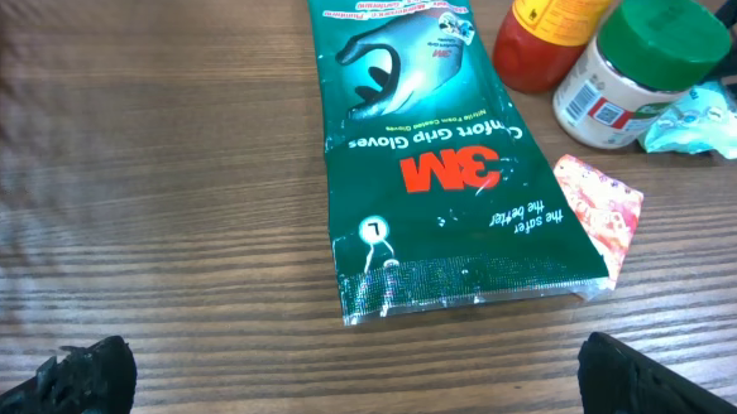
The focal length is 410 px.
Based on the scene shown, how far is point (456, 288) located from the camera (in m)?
0.21

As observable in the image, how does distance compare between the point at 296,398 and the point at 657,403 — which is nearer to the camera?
the point at 657,403

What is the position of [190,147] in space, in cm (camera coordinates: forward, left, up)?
(26.2, 11.4, 3.8)

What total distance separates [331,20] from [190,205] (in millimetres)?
176

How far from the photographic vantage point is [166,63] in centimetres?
29.3

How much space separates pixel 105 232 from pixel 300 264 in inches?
4.35

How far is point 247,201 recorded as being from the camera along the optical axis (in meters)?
0.25

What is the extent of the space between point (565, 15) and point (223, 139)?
0.24m

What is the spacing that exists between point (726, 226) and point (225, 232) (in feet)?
1.08

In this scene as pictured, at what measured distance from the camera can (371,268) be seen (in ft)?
0.69

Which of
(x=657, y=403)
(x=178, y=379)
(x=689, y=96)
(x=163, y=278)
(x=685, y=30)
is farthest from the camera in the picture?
(x=689, y=96)

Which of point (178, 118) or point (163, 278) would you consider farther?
point (178, 118)

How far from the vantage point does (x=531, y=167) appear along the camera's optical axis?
241 millimetres

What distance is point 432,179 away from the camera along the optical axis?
235 millimetres

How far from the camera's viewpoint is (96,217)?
0.23 m

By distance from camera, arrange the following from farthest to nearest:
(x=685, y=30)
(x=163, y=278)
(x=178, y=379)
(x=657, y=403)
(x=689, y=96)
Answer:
(x=689, y=96)
(x=685, y=30)
(x=163, y=278)
(x=178, y=379)
(x=657, y=403)

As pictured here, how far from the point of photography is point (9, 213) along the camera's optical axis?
0.23 meters

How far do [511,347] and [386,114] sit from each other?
6.26 inches

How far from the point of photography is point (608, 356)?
8.5 cm

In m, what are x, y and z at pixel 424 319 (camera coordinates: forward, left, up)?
(0.224, -0.031, -0.062)

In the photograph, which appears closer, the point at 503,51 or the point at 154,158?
the point at 154,158

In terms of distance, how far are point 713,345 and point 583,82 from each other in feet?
0.58

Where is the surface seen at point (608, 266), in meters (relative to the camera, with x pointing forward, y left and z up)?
(0.223, -0.132, -0.033)
